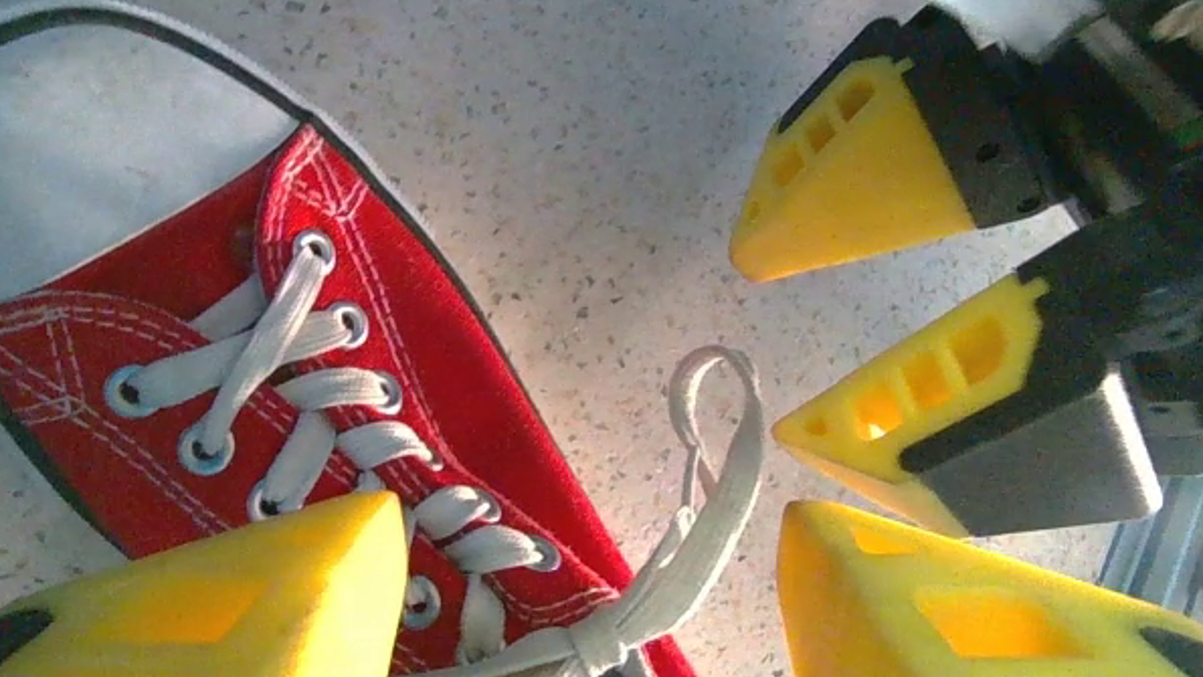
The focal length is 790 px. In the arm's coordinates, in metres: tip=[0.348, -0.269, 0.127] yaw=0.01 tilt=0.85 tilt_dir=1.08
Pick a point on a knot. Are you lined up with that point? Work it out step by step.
Knot: pixel (595, 637)
Spot straight below the gripper: (441, 510)
Error right in the picture ≈ 0.025 m
Error up in the picture ≈ -0.021 m
Picture right, in the arm's axes = (cos(yaw), sin(yaw)) = (cos(0.01), sin(0.01)) = (1.000, 0.010)
Picture up, in the arm's axes = (-sin(yaw), cos(yaw)) = (-0.010, 1.000)
Move = error right × picture right + error up × picture up = 0.025 × (1.000, 0.010) + (-0.021) × (-0.010, 1.000) = (0.025, -0.021) m
Goal = tip + move = (0.348, -0.269) + (0.025, -0.021) = (0.373, -0.290) m
Distance to move = √(0.025² + (-0.021)²) = 0.033 m
Lined up (within 0.02 m)? 0.033 ≥ 0.02, so no
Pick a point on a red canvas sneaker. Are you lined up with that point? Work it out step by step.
Red canvas sneaker: pixel (213, 326)
Spot straight below the gripper: (441, 510)
Error right in the picture ≈ -0.041 m
Error up in the picture ≈ 0.033 m
Picture right, in the arm's axes = (cos(yaw), sin(yaw)) = (cos(0.01), sin(0.01)) = (1.000, 0.010)
Picture up, in the arm's axes = (-sin(yaw), cos(yaw)) = (-0.010, 1.000)
Move = error right × picture right + error up × picture up = -0.041 × (1.000, 0.010) + 0.033 × (-0.010, 1.000) = (-0.041, 0.033) m
Goal = tip + move = (0.348, -0.269) + (-0.041, 0.033) = (0.307, -0.236) m
Distance to move = √((-0.041)² + 0.033²) = 0.053 m
Lined up (within 0.02 m)? 0.053 ≥ 0.02, so no
